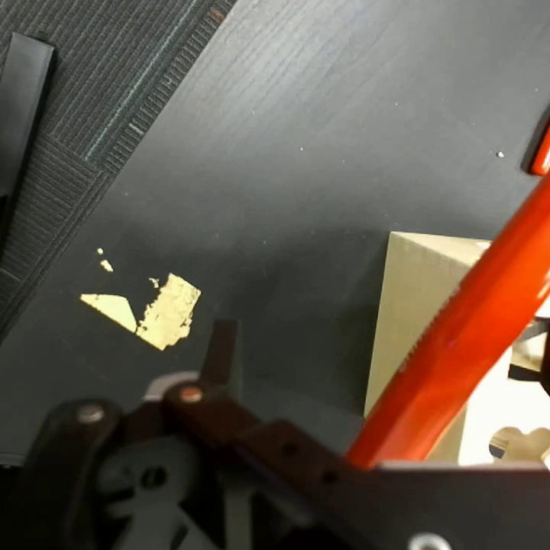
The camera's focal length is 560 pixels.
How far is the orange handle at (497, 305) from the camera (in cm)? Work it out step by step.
Real size ≈ 1.9 cm
Endpoints: (463, 278), (526, 327)
Size in the image = √((526 - 463)² + (327 - 278)²) = 80 px
Depth = focal length × real size / size in the image = 560 × 1.9 / 80 = 13.3 cm
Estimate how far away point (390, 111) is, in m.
0.370
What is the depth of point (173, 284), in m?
0.373
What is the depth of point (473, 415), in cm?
27.0
